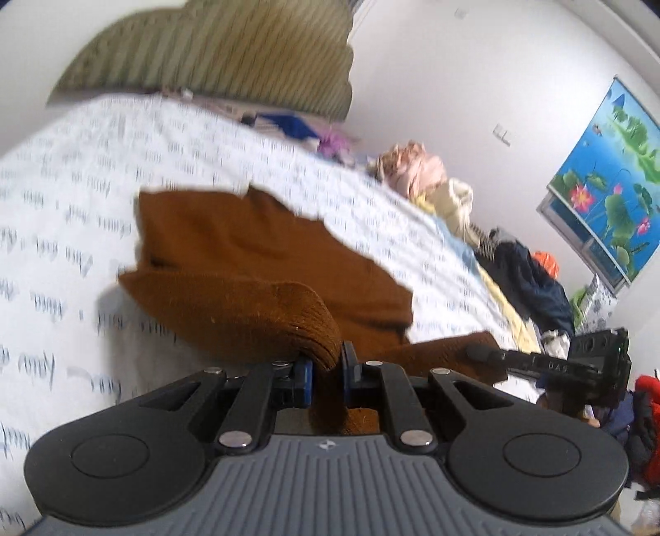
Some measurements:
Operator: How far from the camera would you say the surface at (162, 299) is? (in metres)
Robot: Around 0.18 meters.
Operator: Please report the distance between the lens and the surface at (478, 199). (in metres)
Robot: Around 2.17 meters.
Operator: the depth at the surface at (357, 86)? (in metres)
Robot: Around 2.12 meters.
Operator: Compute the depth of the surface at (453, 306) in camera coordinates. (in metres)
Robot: Around 0.63 meters.
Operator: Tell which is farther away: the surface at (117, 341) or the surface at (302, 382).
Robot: The surface at (117, 341).
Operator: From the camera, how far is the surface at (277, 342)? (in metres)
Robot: Around 0.13 meters.
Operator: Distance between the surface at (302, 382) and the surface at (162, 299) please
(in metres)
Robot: Around 0.13 meters.
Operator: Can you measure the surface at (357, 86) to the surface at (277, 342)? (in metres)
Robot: Around 2.52 meters.
